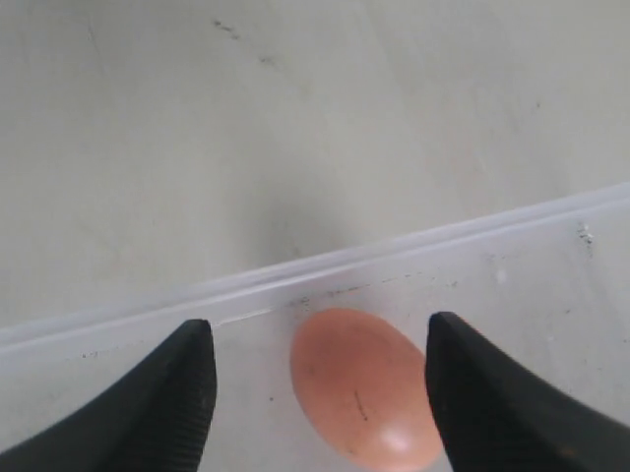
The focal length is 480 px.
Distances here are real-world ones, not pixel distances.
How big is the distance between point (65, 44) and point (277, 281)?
14.1 centimetres

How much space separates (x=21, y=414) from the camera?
0.570ft

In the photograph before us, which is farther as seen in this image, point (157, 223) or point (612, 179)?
point (612, 179)

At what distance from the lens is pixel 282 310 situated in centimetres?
19.3

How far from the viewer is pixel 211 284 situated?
193 millimetres

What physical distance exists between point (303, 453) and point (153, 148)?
136 mm

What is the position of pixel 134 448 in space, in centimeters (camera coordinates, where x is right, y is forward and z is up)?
(-2.6, 7.2, -3.4)

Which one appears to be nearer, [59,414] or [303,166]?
[59,414]

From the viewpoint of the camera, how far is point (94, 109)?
0.687 feet

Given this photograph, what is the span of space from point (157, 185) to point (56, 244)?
0.044 meters

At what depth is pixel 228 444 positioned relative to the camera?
17.8 cm

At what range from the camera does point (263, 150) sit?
21.2 cm

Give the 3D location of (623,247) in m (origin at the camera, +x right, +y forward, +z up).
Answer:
(0.136, 0.215, -0.013)

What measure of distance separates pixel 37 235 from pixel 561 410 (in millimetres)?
189

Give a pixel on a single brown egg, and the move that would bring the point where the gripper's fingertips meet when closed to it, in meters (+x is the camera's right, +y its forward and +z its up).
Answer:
(362, 387), offset (0.013, 0.023, -0.017)

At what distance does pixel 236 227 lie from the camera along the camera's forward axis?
0.660 ft

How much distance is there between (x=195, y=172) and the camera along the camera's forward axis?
0.676ft
